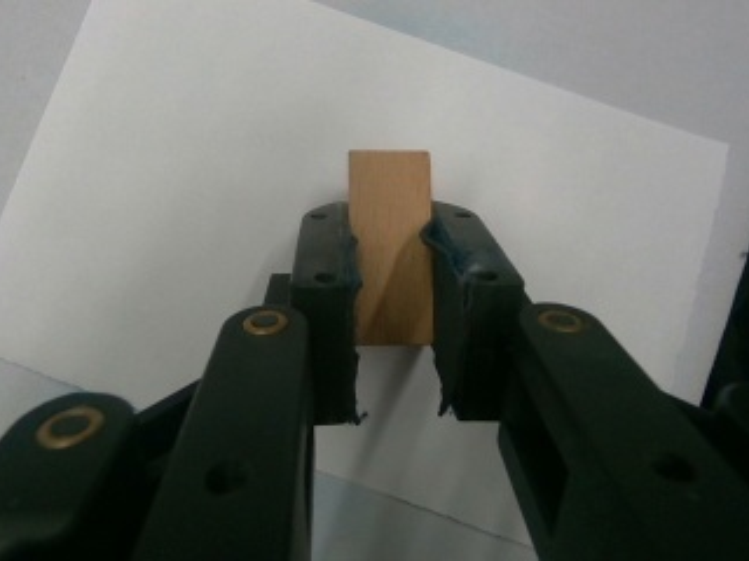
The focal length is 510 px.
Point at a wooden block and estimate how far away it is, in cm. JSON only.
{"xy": [389, 174], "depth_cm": 9.6}
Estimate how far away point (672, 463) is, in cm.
5.4
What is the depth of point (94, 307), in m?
0.110
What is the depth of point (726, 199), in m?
0.114
